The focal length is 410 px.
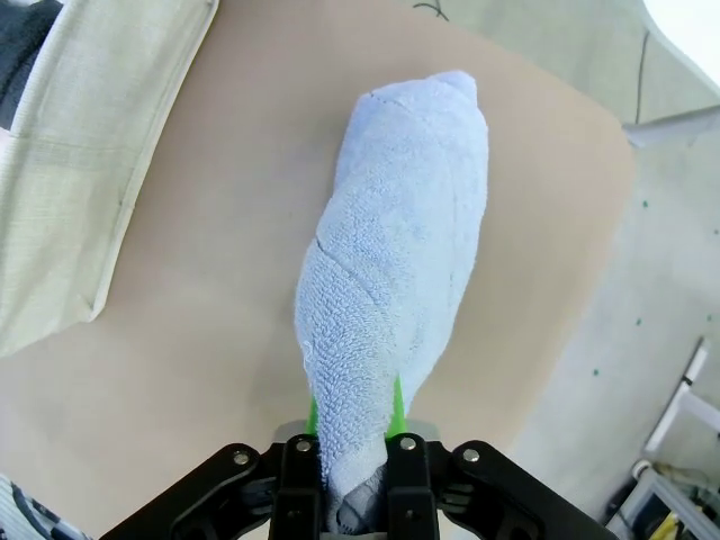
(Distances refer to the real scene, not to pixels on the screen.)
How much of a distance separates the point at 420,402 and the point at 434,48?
25.5 cm

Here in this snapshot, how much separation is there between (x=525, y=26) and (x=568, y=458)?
1.541 metres

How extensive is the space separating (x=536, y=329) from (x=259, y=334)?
0.202 m

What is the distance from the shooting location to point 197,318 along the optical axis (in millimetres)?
282

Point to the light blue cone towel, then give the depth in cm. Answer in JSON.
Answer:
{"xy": [394, 258], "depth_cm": 16.1}

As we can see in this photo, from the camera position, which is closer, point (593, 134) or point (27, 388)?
point (593, 134)

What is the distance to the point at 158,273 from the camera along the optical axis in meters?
0.277

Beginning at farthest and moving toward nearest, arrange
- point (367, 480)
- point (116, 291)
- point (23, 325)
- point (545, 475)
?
point (545, 475), point (116, 291), point (23, 325), point (367, 480)

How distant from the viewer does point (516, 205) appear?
0.268 m

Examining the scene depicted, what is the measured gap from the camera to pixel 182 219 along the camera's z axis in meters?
0.270

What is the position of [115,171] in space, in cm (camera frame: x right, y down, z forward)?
(-15.7, -6.8, 22.2)

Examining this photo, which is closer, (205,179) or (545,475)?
(205,179)

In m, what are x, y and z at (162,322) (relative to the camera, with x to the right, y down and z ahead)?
(-0.150, 0.033, 0.283)

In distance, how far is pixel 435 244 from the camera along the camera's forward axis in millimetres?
177

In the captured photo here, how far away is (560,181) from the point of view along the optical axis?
0.871 ft

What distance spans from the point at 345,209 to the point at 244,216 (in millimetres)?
128

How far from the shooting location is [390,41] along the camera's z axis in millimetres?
249

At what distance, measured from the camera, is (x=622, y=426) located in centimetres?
129.3
